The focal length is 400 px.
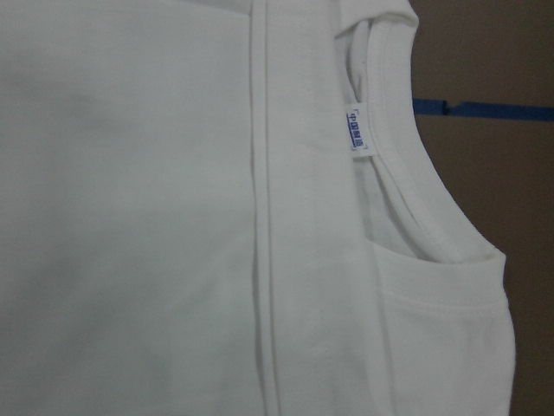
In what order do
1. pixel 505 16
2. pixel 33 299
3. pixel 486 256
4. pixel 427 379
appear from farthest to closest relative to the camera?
1. pixel 505 16
2. pixel 486 256
3. pixel 427 379
4. pixel 33 299

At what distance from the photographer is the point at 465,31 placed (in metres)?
0.261

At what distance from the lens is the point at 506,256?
0.716 feet

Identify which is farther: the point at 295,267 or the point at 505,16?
the point at 505,16

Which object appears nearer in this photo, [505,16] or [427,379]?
[427,379]

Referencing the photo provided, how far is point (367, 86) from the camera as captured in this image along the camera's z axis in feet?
0.743

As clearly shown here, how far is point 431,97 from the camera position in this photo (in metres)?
0.239

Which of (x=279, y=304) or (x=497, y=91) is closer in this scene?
(x=279, y=304)

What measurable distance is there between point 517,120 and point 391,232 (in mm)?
121

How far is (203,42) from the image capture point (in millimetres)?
206

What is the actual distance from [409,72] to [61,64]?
7.27 inches

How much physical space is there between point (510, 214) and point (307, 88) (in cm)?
13.5

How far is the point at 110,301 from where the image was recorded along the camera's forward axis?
6.46 inches

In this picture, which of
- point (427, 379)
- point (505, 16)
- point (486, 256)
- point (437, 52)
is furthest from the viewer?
point (505, 16)

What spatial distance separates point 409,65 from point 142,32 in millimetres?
150

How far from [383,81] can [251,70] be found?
0.255 ft

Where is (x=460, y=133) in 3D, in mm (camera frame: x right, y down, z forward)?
(107, -43, 236)

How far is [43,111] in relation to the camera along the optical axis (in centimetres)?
17.9

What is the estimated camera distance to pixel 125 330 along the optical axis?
6.44 inches

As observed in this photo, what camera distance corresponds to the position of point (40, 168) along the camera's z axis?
0.559ft

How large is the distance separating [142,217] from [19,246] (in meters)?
0.048

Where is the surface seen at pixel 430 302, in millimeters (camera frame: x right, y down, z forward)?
(74, 46, 193)

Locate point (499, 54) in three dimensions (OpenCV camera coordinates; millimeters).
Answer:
(145, -100, 261)
